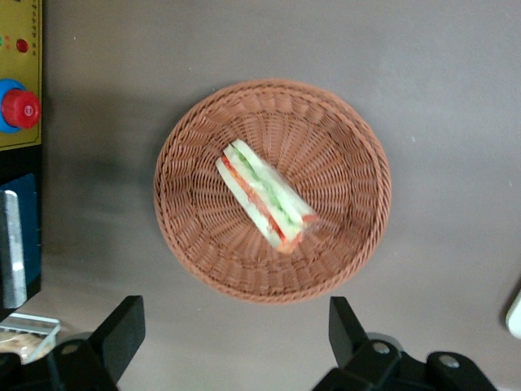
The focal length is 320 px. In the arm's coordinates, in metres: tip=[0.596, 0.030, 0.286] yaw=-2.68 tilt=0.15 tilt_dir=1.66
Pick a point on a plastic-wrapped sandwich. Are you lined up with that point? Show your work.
Plastic-wrapped sandwich: at (281, 215)
Spot straight below the gripper: (259, 194)
Offset right in the image: about 0.024 m
Offset up in the image: about -0.015 m
Image right, in the arm's axes = (cos(yaw), sin(yaw)) = (cos(-2.68), sin(-2.68)) = (-0.895, -0.445)
Image up, in the arm's axes = (-sin(yaw), cos(yaw)) = (0.445, -0.895)
Move = offset right * image right + offset up * image up = 0.024 * (-0.895, -0.445) + (-0.015) * (0.445, -0.895) = (-0.028, 0.003) m
Goal = tip + move = (0.596, 0.030) + (-0.028, 0.003) = (0.568, 0.033) m
Distance to move = sqrt((-0.028)^2 + 0.003^2) = 0.028 m
Lined up (within 0.02 m)? 0.028 >= 0.02, so no
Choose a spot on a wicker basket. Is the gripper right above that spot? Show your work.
Wicker basket: at (297, 125)
Spot straight below the gripper: (259, 194)
Offset right in the image: about 0.045 m
Offset up in the image: about 0.068 m
Image right, in the arm's axes = (cos(yaw), sin(yaw)) = (cos(-2.68), sin(-2.68)) = (-0.895, -0.445)
Image up, in the arm's axes = (-sin(yaw), cos(yaw)) = (0.445, -0.895)
Move = offset right * image right + offset up * image up = 0.045 * (-0.895, -0.445) + 0.068 * (0.445, -0.895) = (-0.010, -0.081) m
Goal = tip + move = (0.596, 0.030) + (-0.010, -0.081) = (0.586, -0.051) m
Distance to move = sqrt((-0.010)^2 + (-0.081)^2) = 0.082 m
Lined up (within 0.02 m)? 0.082 >= 0.02, so no
